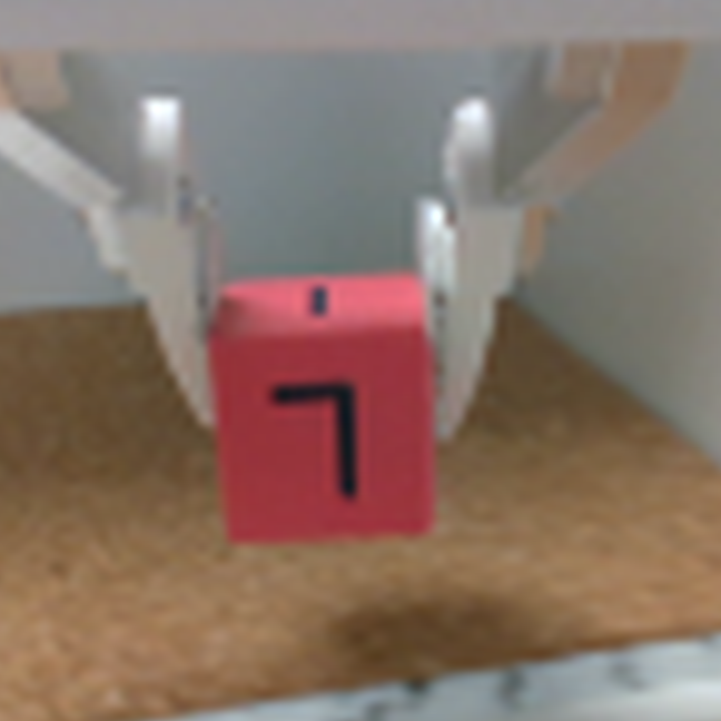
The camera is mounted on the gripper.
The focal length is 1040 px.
Input: Could you work out the distance between the spot at pixel x=44, y=301 and the pink block at x=320, y=409 in cm? Tell me briefly. Not visible? Then just say 'not visible'.
Output: They're about 37.0 centimeters apart.
